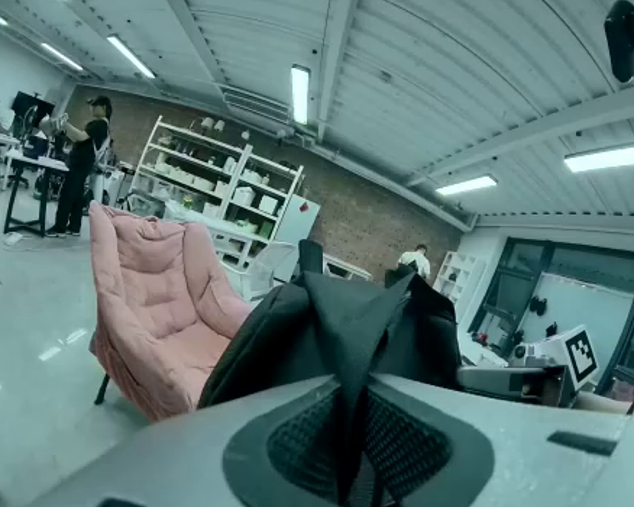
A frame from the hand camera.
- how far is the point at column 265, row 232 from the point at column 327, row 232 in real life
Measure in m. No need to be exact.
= 1.3
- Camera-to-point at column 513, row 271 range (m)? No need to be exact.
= 3.2
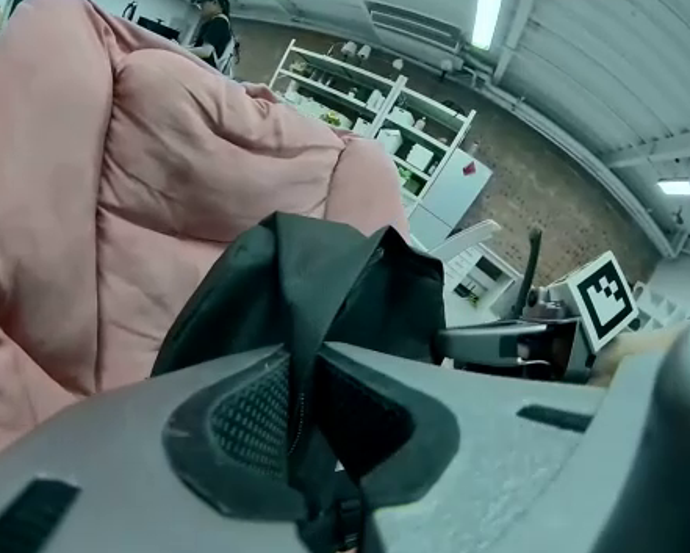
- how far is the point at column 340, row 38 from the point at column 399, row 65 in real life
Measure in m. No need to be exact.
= 1.4
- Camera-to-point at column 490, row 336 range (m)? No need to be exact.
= 0.2
